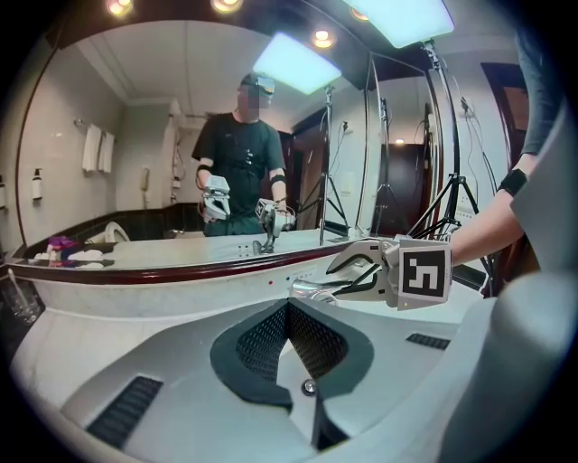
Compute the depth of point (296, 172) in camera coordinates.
about 71.5in
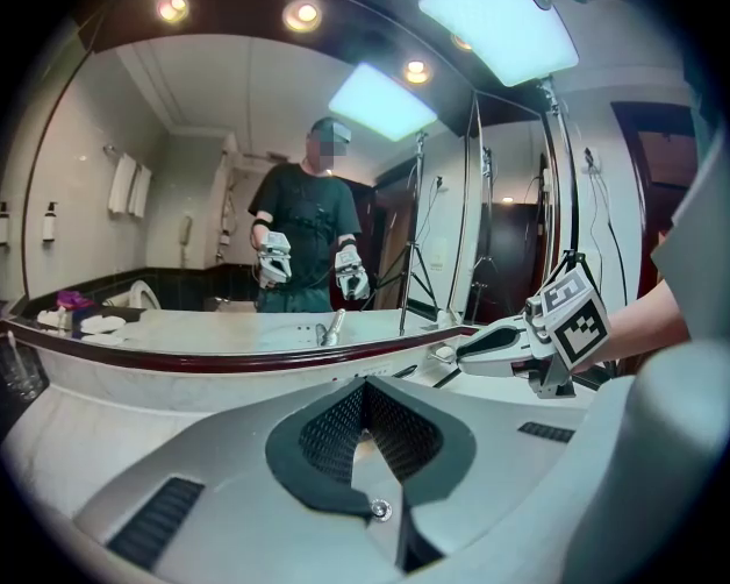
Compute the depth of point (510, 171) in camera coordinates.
about 25.4in
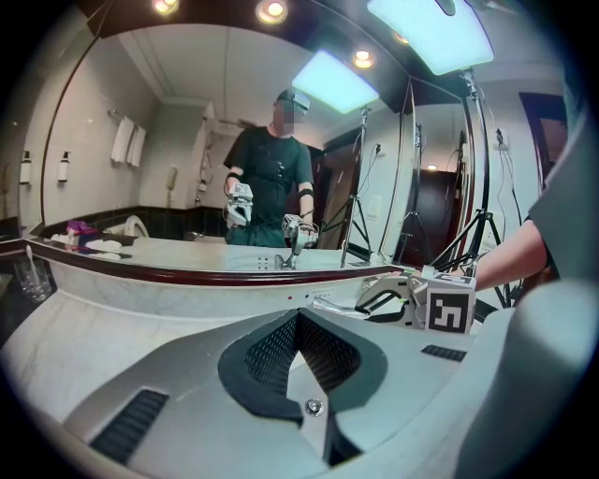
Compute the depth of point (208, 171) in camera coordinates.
about 66.6in
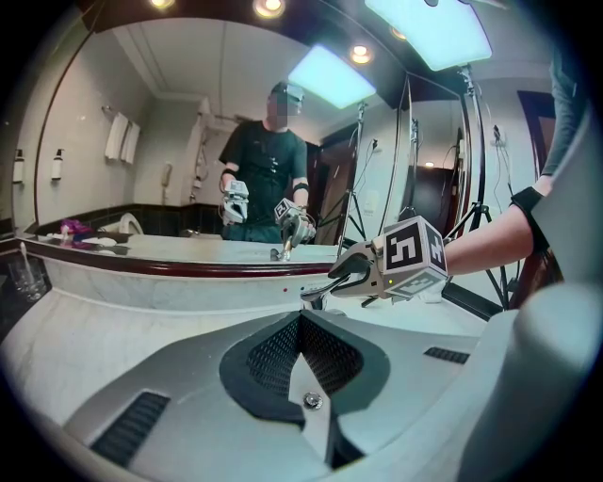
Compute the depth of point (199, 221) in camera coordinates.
about 72.7in
